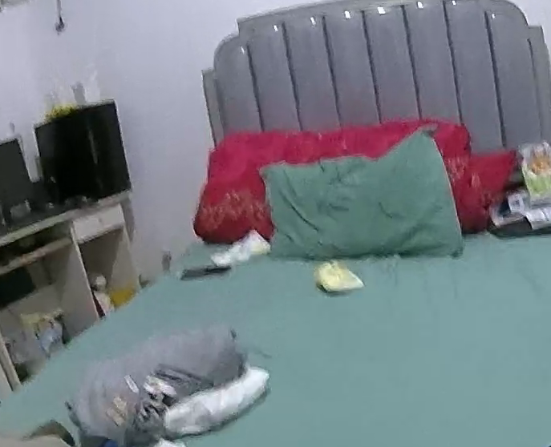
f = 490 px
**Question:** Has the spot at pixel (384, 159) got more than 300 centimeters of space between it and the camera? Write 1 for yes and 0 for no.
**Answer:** 0

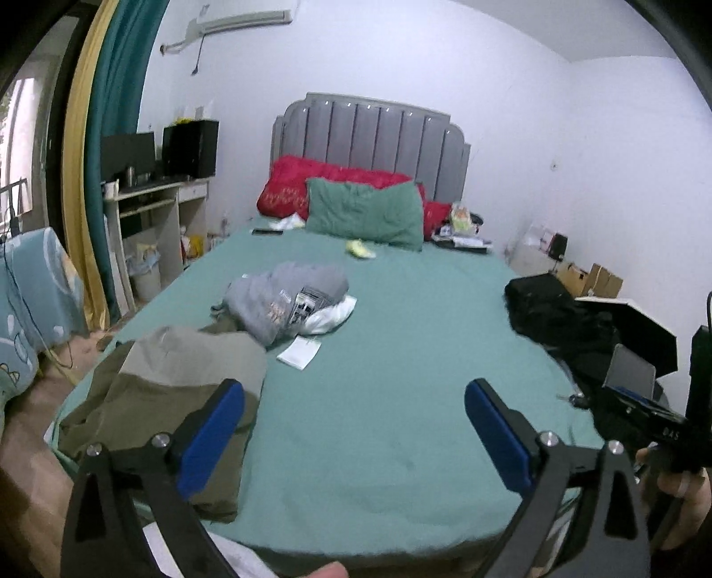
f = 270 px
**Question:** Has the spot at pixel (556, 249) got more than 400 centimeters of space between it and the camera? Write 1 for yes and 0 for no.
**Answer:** 0

